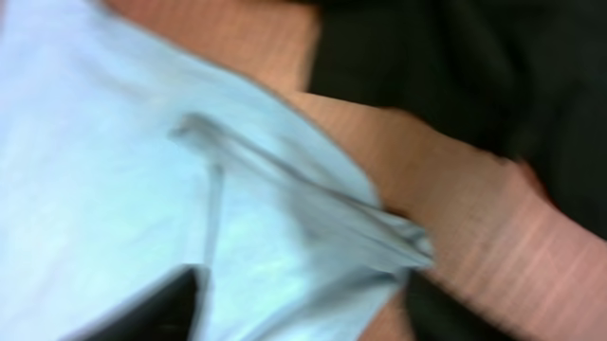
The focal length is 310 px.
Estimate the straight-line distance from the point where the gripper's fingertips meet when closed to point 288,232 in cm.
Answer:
11.0

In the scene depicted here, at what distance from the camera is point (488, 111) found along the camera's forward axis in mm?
163

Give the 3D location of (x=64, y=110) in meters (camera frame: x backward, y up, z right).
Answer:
(-0.222, 0.043, -0.172)

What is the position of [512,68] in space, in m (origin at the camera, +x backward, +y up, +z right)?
(-0.148, 0.049, 0.103)

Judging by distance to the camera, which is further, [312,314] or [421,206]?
[312,314]

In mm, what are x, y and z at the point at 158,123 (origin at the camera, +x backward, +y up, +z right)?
(-211, 31, -98)

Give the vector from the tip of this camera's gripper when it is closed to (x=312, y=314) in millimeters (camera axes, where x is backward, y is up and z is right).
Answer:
(-114, -64, 8)

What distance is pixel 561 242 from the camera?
6.97 inches

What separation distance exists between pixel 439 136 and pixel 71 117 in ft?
0.828

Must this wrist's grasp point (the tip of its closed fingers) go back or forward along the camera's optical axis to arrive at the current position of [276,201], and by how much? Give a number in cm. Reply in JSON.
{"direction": "forward", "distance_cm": 10.8}

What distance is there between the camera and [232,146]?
0.204m

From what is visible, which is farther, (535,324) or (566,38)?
(535,324)

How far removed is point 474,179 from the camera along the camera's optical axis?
0.594 feet

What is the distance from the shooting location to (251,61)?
0.195 m

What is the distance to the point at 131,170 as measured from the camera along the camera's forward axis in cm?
21.8

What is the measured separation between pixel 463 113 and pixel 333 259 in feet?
0.385

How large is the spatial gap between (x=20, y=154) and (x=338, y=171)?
0.792 ft

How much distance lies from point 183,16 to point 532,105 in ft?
0.680

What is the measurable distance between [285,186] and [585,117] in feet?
0.538

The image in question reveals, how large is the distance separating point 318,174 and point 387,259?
6.9 cm

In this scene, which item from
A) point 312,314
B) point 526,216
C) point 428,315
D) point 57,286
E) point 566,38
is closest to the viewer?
point 428,315

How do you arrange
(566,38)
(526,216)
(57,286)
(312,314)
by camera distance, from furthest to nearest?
(57,286) → (312,314) → (526,216) → (566,38)

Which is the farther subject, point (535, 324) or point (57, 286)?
point (57, 286)

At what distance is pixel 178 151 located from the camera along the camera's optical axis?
0.692 feet

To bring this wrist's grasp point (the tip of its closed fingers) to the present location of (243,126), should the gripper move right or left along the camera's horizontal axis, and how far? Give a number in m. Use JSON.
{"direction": "left", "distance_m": 0.037}

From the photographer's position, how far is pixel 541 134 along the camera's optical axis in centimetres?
15.4

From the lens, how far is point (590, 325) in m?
0.180
